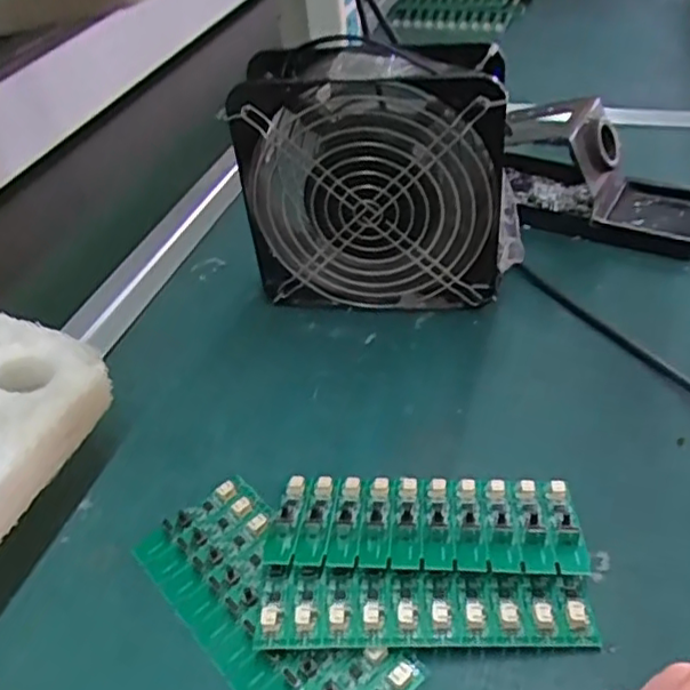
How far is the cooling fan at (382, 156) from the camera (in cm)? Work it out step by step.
Endpoints: (222, 112), (505, 112)
Physical size ≈ 17.4 cm
Size in pixels = 505 − 222 = 283 px
Focal length ≈ 700 px
Distance = focal length × physical size / size in pixels = 700 × 17.4 / 283 = 43.0 cm
